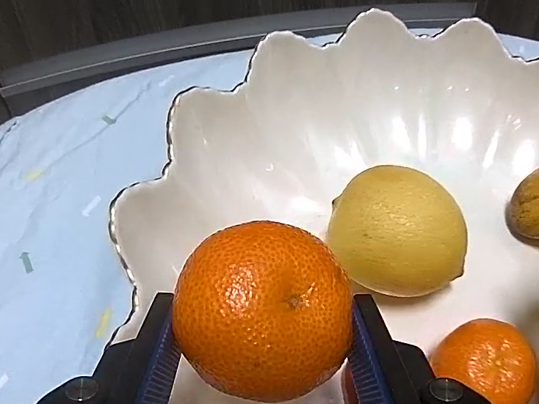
Suppose a pointer is wrongly resting on the mandarin seen at x=261, y=315 instead of the lemon. To fix it, should it slide left or right in the picture? Answer in JSON. -> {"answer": "right"}
Sliding the mandarin seen at x=261, y=315 toward the lemon? Push it left or right, as the camera sees it? Answer in JSON. -> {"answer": "right"}
